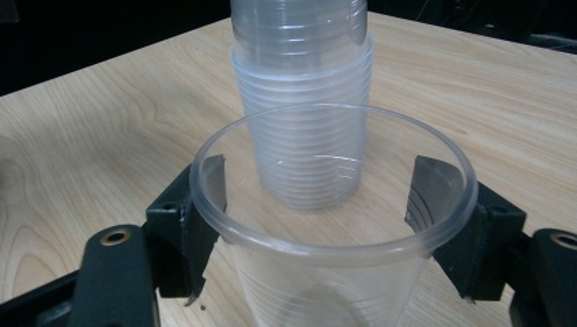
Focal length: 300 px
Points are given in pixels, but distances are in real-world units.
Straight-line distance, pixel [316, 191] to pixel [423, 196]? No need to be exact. 7 centimeters
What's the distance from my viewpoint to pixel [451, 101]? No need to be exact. 26 centimeters
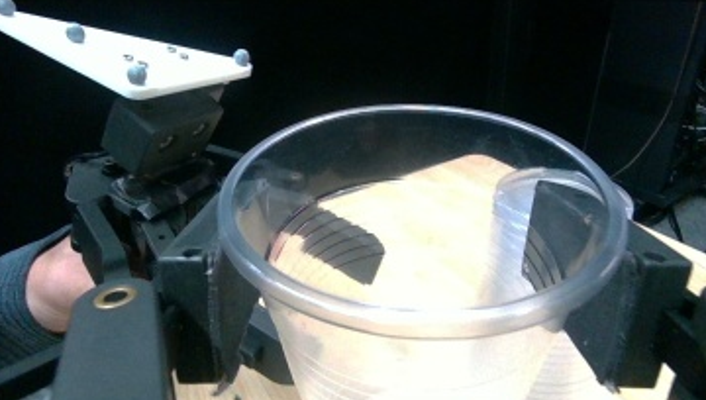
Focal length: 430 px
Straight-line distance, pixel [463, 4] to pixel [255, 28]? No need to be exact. 59 centimeters
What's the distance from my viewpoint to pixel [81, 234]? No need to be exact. 17 centimeters
